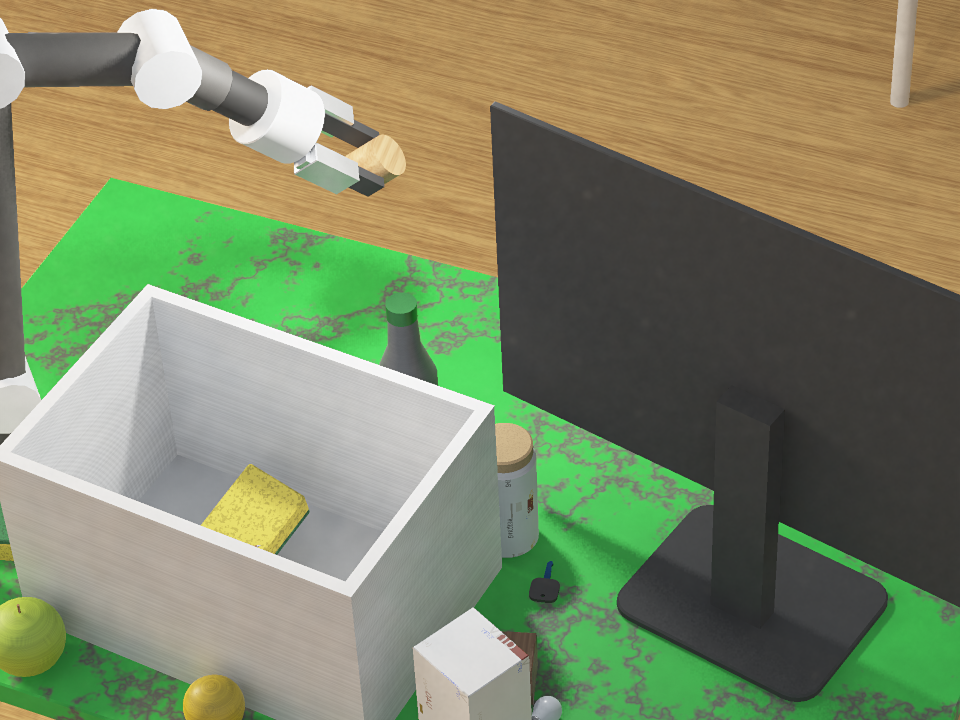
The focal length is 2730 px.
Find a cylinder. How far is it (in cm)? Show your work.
Pixel: (380, 157)
Opposite edges: (367, 142), (390, 180)
Apparent span = √((390 - 367)² + (180 - 142)²) = 44 px
Physical span ≈ 4.3 cm
Depth = focal length · physical span / apparent span = 2730 · 4.3 / 44 = 266.8 cm
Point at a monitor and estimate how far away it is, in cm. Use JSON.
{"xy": [735, 396], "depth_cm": 241.0}
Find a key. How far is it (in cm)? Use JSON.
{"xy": [544, 587], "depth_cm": 262.5}
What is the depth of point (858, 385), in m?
2.32
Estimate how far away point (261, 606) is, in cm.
241.5
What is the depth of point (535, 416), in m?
2.80
